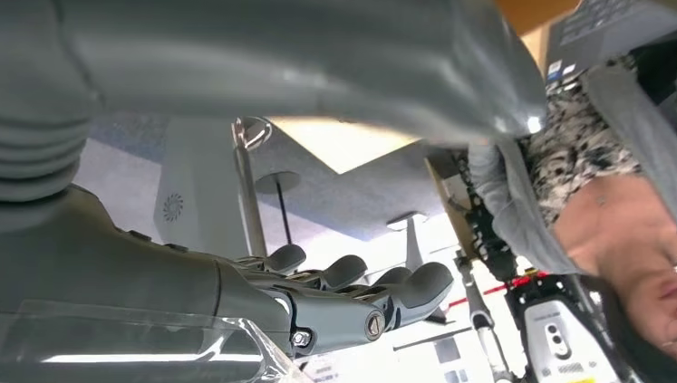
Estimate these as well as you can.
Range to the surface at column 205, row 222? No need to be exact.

The surface at column 205, row 222 has a depth from the camera of 4 feet.

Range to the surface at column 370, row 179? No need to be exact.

The surface at column 370, row 179 has a depth from the camera of 10 feet.

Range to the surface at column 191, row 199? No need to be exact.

The surface at column 191, row 199 has a depth from the camera of 4 feet.

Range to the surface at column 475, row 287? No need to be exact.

The surface at column 475, row 287 has a depth from the camera of 7 feet.

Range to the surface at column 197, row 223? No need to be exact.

The surface at column 197, row 223 has a depth from the camera of 4 feet.

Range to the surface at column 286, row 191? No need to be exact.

The surface at column 286, row 191 has a depth from the camera of 9 feet.

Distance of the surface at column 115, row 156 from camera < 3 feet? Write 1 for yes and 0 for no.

0

